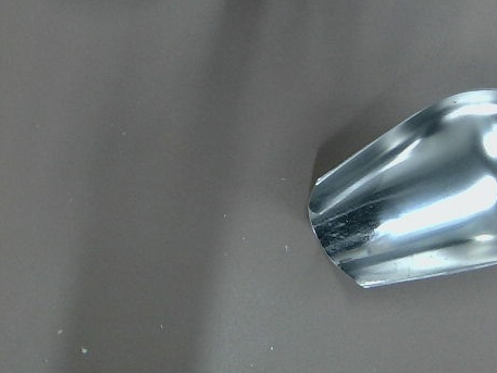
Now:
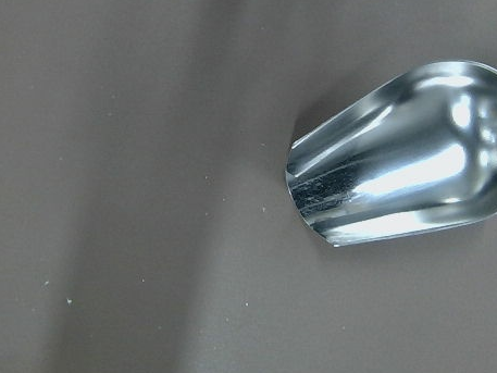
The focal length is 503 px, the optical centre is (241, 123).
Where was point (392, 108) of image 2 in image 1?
[419, 140]
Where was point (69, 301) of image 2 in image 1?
[83, 351]
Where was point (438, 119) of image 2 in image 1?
[469, 150]
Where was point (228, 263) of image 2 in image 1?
[251, 306]
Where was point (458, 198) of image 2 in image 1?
[493, 234]
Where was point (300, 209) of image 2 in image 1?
[326, 247]
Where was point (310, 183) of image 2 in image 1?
[335, 219]
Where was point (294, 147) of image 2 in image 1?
[317, 183]
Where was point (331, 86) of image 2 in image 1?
[352, 116]
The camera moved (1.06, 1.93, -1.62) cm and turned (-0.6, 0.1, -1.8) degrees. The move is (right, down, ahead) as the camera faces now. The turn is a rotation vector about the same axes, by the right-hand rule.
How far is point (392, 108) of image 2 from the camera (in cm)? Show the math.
In image 1: (419, 140)
Lens distortion: small
With the camera's turn undone = (419, 140) rotated by (0.6, -0.1, 1.8) degrees = (417, 140)
Disparity in y = 140 - 108 = 32 px
Pixels from centre = 140 - 123 = 17 px
Depth = (focal length · move down - pixels from centre · move ahead) / disparity = (503 · 1.93 - 17 · (-1.62)) / 32 = (970.79 - (-27.54)) / 32 = 998.33 / 32 = 31.2 cm
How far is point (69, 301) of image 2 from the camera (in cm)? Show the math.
In image 1: (83, 351)
Lens distortion: small
With the camera's turn undone = (83, 351) rotated by (0.6, -0.1, 1.8) degrees = (76, 340)
Disparity in y = 340 - 301 = 39 px
Pixels from centre = 340 - 123 = 217 px
Depth = (focal length · move down - pixels from centre · move ahead) / disparity = (503 · 1.93 - 217 · (-1.62)) / 39 = (970.79 - (-351.54)) / 39 = 1322.33 / 39 = 33.9 cm
